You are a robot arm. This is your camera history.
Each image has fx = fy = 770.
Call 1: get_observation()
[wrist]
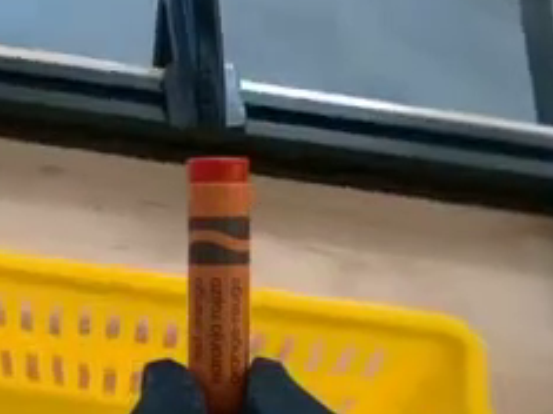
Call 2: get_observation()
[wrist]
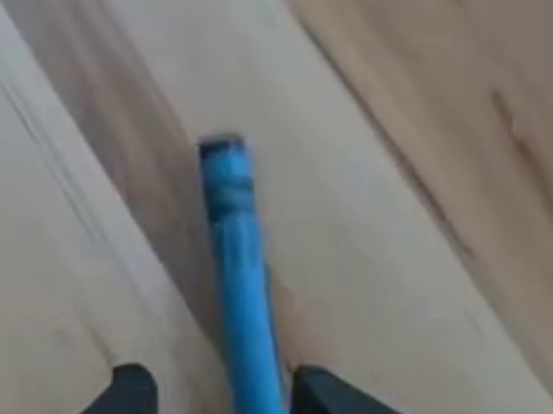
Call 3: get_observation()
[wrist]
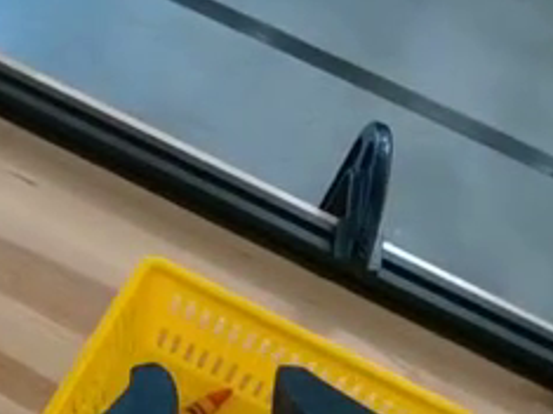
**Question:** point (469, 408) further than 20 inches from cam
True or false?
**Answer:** false

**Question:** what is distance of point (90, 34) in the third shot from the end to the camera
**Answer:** ~60.3 inches

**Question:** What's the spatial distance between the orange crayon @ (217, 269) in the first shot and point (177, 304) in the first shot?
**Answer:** ~3.1 inches

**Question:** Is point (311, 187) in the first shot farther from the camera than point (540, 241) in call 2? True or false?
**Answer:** true

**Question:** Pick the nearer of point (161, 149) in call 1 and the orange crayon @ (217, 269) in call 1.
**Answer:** the orange crayon @ (217, 269) in call 1

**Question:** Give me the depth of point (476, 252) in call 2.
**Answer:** ~5.4 inches

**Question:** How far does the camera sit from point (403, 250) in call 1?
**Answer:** ~10.2 inches

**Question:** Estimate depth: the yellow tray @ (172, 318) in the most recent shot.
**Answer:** ~12.9 inches

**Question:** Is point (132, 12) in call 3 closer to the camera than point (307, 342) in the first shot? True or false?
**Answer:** false

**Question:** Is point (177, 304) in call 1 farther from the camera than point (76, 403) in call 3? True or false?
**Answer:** false

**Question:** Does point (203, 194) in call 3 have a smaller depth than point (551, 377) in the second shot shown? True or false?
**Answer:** false

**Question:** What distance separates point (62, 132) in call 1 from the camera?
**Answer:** ~10.0 inches

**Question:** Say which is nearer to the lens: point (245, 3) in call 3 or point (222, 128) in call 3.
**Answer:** point (222, 128) in call 3

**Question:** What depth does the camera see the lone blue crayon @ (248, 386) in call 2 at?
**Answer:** ~5.0 inches

